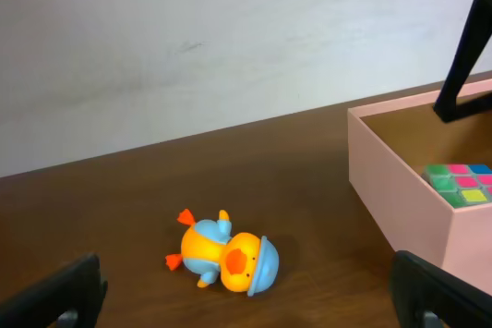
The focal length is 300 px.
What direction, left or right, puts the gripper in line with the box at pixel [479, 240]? right
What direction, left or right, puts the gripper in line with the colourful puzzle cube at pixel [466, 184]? right
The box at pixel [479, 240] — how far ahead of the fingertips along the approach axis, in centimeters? 8.4
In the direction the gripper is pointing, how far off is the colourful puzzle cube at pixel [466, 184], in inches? 7.4
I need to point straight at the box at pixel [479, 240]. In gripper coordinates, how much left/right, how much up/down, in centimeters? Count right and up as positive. (15.3, -6.1)
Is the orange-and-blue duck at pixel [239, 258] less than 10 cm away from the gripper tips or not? nope
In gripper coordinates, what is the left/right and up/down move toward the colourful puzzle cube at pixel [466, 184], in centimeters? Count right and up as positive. (21.9, -7.9)
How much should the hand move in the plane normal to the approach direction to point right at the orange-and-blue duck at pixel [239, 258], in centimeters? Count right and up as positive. (-0.9, -12.4)
